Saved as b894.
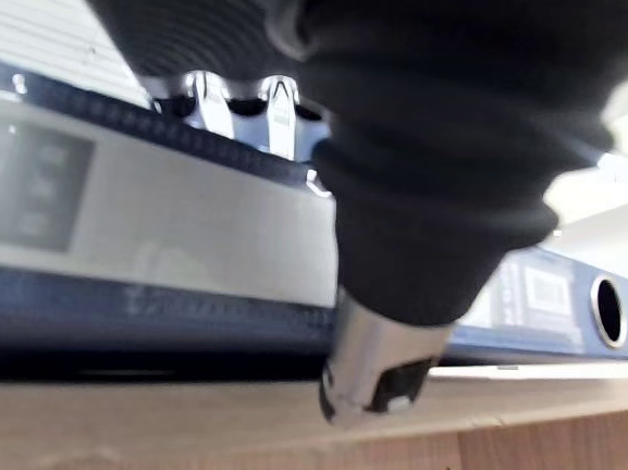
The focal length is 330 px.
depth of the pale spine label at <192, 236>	8.3 cm
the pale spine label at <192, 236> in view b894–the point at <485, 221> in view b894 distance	6.6 cm
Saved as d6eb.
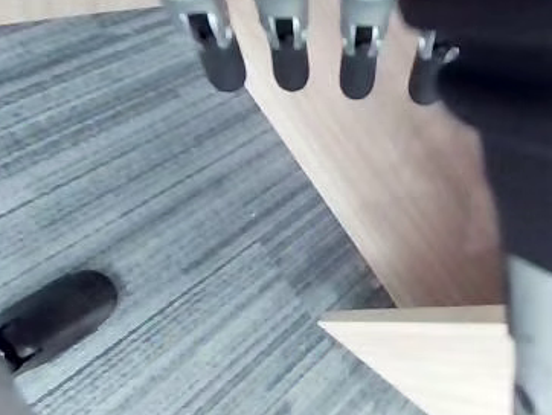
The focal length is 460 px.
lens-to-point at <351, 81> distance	16.7 cm
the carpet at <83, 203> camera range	56.3 cm
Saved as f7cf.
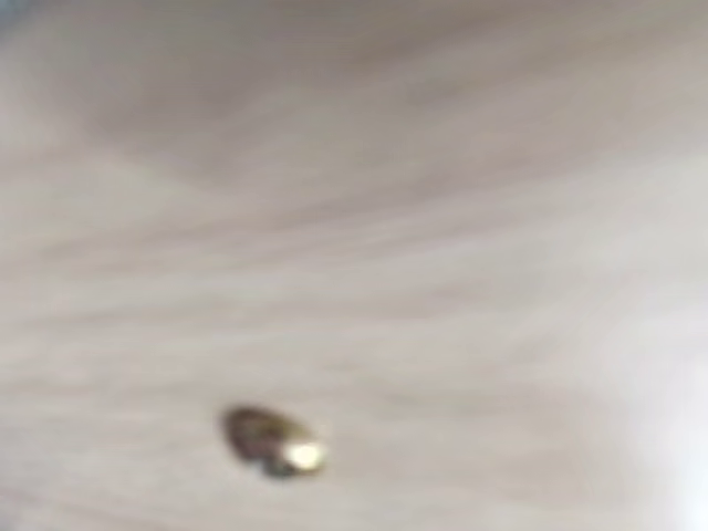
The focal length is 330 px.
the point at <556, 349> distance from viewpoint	6.7 cm
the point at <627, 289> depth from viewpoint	5.9 cm
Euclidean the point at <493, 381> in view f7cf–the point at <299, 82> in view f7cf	7.3 cm
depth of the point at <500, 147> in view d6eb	5.6 cm
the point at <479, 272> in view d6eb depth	64.9 cm
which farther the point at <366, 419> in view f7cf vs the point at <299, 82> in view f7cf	The point at <366, 419> in view f7cf
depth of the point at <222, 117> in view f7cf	7.1 cm
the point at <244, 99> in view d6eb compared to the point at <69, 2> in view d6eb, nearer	The point at <69, 2> in view d6eb
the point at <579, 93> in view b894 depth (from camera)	4.8 cm
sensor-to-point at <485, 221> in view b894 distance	5.9 cm
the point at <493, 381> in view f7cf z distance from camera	7.3 cm
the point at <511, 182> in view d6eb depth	5.7 cm
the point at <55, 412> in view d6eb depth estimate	52.3 cm
